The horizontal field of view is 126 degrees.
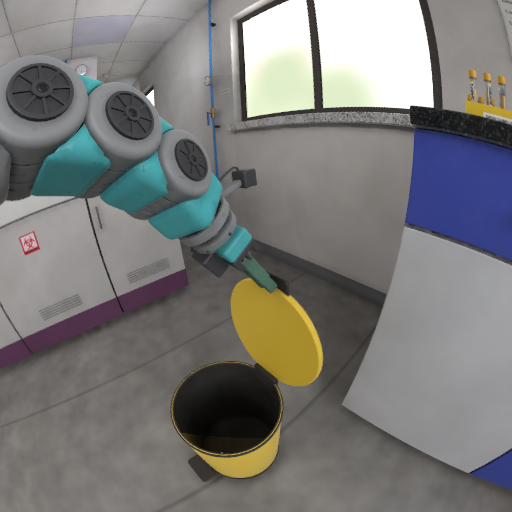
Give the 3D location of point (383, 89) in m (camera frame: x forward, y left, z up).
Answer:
(0.810, -0.626, 0.817)

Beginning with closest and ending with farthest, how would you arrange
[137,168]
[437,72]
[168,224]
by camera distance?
[137,168], [168,224], [437,72]

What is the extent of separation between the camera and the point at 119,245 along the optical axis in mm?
1039

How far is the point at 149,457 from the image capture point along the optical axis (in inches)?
20.10

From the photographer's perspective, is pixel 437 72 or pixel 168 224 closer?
pixel 168 224

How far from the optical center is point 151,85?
2.538m

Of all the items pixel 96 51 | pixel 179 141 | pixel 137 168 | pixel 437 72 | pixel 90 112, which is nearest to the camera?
pixel 90 112

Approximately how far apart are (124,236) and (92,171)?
42.30 inches

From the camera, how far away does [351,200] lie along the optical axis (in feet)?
3.675

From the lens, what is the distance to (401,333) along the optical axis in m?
0.395

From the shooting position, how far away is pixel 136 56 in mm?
1984

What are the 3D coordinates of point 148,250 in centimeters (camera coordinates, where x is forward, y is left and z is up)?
(116.1, 58.0, 3.0)

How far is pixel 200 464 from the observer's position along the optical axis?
48.6 centimetres

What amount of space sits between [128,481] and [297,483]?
1.777 feet

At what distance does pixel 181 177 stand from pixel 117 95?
0.087 meters

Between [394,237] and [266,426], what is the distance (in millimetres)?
996

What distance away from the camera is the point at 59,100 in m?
0.077

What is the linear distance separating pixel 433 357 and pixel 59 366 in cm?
148.1

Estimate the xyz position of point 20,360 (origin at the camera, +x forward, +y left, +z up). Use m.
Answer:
(0.741, 1.366, -0.606)

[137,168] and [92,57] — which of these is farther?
[92,57]

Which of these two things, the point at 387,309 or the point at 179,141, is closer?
the point at 179,141

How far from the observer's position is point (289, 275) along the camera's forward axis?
1524 millimetres

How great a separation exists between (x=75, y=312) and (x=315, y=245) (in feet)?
4.773
